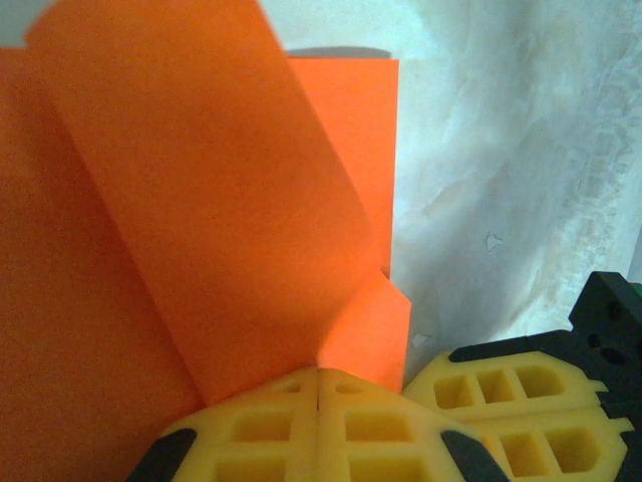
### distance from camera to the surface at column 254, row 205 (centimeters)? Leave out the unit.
6.8

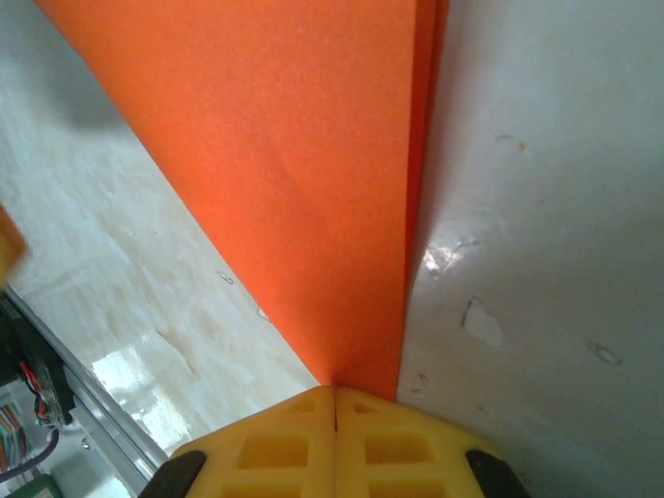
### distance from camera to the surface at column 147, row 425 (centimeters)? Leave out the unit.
20.4

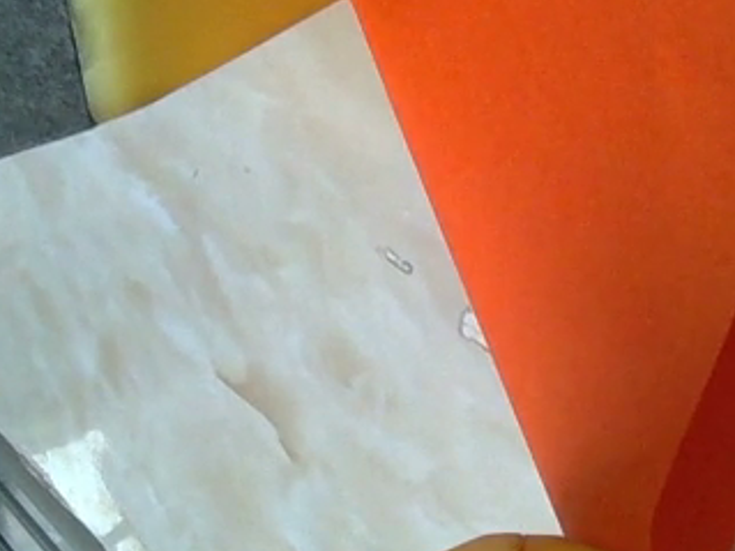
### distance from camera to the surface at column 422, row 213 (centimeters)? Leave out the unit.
11.7

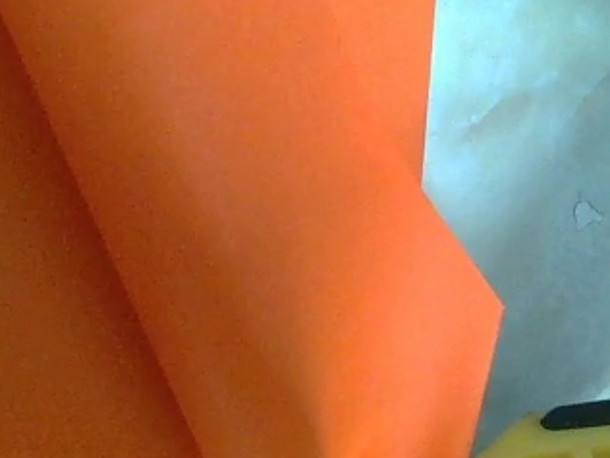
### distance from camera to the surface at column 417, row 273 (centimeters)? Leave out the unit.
10.8

